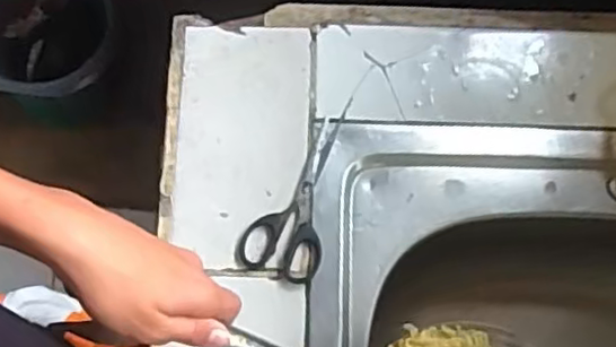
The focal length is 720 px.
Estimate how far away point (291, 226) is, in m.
0.621
